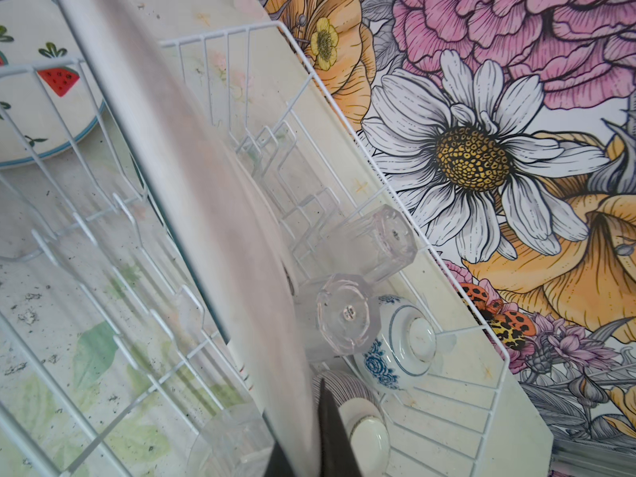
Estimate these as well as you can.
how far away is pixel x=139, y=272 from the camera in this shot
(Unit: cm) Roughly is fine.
around 26cm
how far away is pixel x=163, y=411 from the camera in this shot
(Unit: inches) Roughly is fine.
around 9in
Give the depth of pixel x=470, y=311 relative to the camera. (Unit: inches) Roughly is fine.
around 20in
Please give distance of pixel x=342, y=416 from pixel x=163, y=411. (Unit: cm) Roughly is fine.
around 16cm
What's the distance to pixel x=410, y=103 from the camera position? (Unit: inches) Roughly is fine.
around 16in
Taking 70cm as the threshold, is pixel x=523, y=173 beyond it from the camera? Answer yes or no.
no
